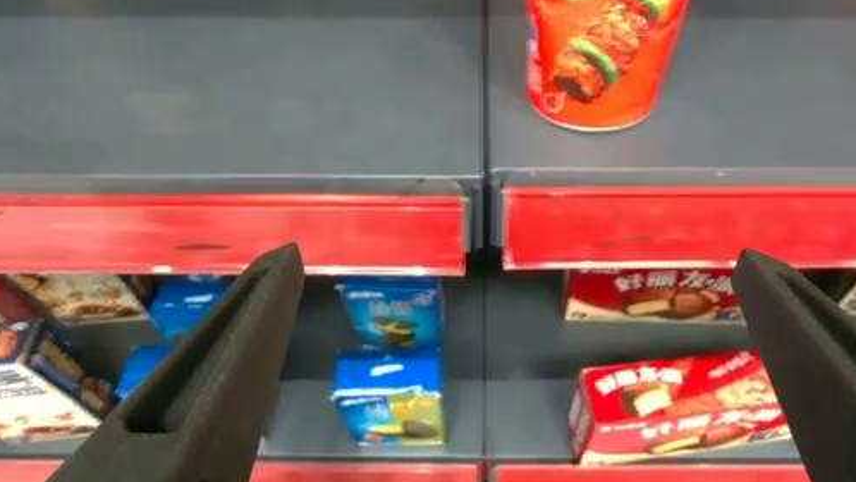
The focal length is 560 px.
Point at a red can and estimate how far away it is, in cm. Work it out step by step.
Location: (604, 42)
Edge pixels: (530, 51), (671, 51)
Size in pixels = 671 - 530 = 141 px
True size ~ 5.8 cm
Depth = focal length * true size / size in pixels = 560 * 5.8 / 141 = 23.0 cm
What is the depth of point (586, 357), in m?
0.642
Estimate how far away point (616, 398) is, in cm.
53.1
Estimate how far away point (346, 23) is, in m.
0.334
